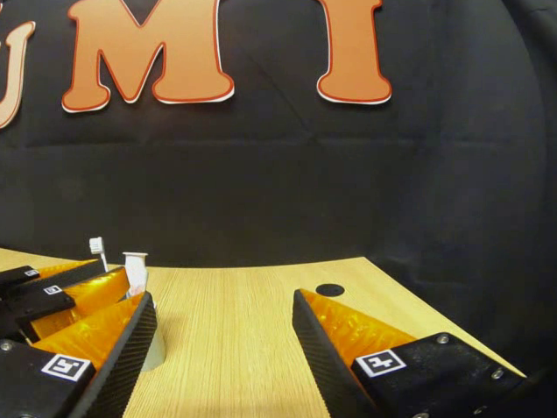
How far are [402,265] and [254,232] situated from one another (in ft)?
1.247

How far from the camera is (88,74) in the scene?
407mm

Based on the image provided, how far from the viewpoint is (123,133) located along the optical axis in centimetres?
46.5

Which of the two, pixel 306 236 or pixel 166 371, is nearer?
pixel 166 371

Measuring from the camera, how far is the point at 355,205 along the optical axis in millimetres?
577

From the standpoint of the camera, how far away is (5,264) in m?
0.423

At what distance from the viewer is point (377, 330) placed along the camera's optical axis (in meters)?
0.106

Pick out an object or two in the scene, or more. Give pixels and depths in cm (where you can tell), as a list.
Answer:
- tabletop (226, 379): 27.4 cm
- cup (153, 350)

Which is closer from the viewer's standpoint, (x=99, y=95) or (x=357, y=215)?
(x=99, y=95)

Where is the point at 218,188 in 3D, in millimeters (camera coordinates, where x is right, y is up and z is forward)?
(-115, 43, 529)

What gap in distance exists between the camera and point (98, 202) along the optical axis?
51.3cm

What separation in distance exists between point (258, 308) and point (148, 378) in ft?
0.749

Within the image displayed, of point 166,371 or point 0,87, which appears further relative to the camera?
point 0,87

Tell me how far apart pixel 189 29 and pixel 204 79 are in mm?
121

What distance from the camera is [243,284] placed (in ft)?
1.746

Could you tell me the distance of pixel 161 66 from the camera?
16.52 inches

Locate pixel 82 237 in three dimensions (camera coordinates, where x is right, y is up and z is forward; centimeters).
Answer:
(-45.0, -9.3, 53.9)

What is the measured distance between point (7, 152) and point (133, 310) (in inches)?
28.13
